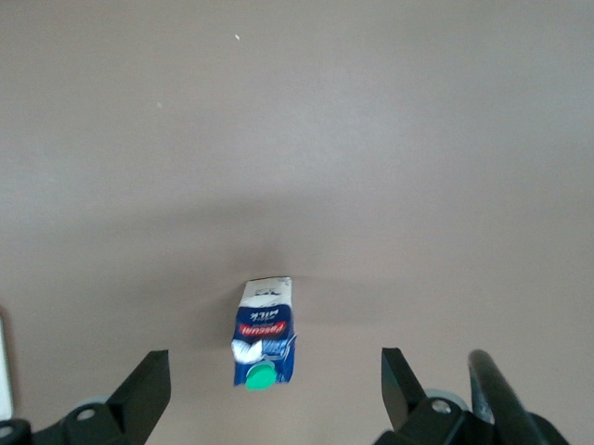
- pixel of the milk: <264, 334>
